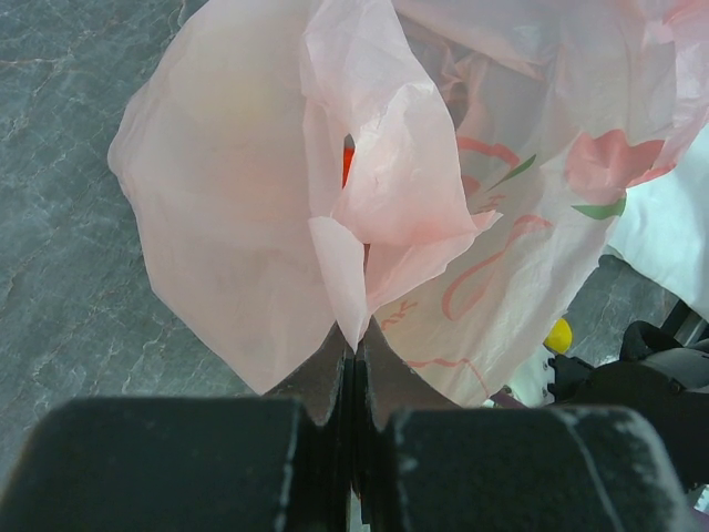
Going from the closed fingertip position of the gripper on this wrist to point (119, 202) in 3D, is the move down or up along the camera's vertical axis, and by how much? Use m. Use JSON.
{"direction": "up", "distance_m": 0.074}

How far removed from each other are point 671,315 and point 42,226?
65.0 cm

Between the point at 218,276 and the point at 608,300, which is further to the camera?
the point at 608,300

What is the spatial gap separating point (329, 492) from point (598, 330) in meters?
0.49

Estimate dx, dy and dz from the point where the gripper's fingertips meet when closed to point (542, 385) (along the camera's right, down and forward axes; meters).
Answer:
(0.125, 0.061, 0.145)

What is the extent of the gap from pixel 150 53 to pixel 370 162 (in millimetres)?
350

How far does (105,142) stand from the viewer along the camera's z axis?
1.204 feet

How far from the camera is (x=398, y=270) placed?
0.15 m

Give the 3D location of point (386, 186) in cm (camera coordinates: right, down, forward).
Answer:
(0.8, -2.7, 14.3)

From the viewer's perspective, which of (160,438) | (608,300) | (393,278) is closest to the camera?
(160,438)

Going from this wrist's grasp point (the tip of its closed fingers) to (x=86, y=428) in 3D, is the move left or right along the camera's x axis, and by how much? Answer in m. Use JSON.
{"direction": "left", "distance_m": 0.019}

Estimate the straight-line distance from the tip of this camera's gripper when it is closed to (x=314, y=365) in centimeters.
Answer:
5.2

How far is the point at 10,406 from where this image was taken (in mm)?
327

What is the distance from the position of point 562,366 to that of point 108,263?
14.27 inches

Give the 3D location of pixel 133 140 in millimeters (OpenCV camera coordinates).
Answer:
(-191, -107, 362)

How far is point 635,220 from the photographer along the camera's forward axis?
479 mm

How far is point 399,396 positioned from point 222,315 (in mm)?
293

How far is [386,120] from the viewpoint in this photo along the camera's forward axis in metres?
0.14

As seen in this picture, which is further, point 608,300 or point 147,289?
point 608,300

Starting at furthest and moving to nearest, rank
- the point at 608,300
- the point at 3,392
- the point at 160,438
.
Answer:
the point at 608,300
the point at 3,392
the point at 160,438

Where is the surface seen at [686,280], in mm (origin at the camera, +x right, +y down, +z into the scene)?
(383, 16, 504)

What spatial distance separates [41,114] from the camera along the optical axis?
1.169ft

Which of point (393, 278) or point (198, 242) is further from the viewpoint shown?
point (198, 242)

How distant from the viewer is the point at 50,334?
1.114 feet

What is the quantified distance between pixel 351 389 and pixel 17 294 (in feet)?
1.20

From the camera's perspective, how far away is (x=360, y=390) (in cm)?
8.7

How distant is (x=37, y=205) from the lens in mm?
348
